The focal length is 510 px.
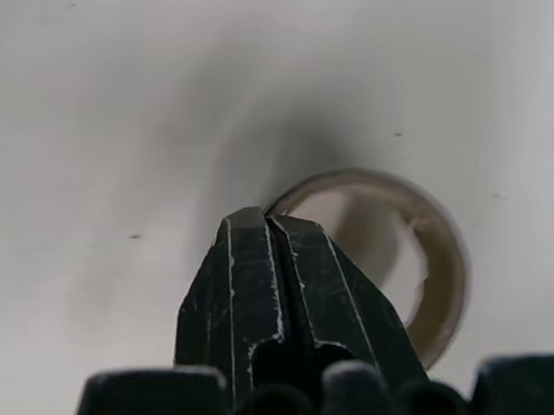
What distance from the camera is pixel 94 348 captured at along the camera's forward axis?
12.0cm

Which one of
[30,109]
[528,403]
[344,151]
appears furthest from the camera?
[344,151]

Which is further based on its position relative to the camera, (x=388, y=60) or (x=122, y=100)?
(x=388, y=60)

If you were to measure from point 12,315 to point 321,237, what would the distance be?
0.073 meters

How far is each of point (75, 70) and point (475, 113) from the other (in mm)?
109

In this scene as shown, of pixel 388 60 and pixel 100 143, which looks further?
pixel 388 60

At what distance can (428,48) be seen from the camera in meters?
0.149

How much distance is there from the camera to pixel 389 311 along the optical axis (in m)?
0.074

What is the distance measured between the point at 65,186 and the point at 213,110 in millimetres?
41

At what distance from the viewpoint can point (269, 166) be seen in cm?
13.2

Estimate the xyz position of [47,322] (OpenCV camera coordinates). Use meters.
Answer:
(-0.054, 0.027, 0.116)

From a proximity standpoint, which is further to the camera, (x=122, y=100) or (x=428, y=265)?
(x=428, y=265)

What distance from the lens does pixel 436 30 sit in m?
0.150

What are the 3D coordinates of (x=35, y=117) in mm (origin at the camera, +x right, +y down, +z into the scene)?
(-56, -21, 115)

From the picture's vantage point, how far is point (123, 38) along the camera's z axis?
122mm

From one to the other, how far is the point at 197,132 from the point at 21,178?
0.142ft

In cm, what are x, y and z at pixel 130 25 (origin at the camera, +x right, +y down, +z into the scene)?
(-3.6, -4.4, 12.2)

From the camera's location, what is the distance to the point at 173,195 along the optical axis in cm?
12.5

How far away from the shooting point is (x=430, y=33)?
5.88 inches

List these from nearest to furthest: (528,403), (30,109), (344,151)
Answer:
1. (528,403)
2. (30,109)
3. (344,151)

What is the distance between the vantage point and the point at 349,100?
140mm

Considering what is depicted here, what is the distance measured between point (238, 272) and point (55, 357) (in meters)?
0.062

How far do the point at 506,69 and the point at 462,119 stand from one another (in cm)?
2.3
